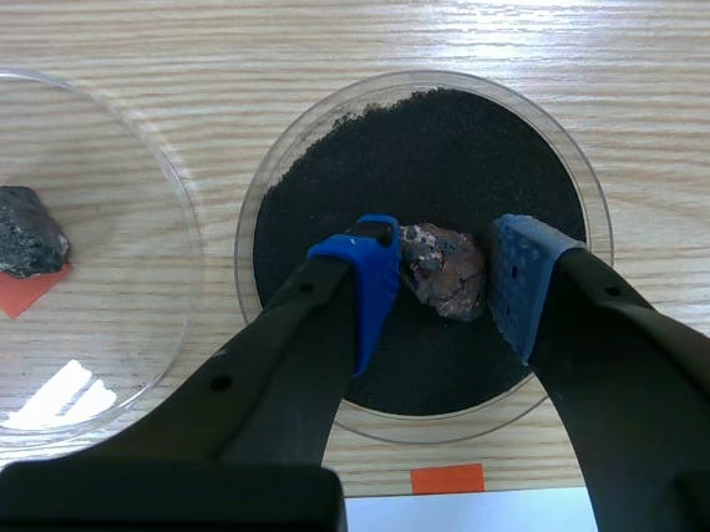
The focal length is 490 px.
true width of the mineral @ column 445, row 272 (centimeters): 2.4
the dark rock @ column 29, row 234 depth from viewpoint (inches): 4.3
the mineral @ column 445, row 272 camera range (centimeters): 13.9
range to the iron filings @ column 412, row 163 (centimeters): 12.5
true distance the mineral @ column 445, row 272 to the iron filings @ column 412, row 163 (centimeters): 3.3
